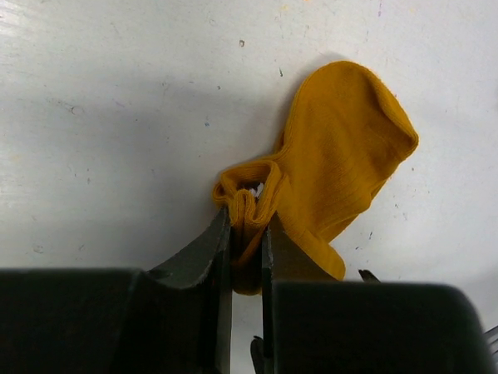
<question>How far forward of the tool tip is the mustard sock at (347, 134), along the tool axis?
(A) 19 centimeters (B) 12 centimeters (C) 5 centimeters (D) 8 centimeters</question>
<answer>C</answer>
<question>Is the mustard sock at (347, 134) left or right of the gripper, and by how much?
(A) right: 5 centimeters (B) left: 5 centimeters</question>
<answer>A</answer>
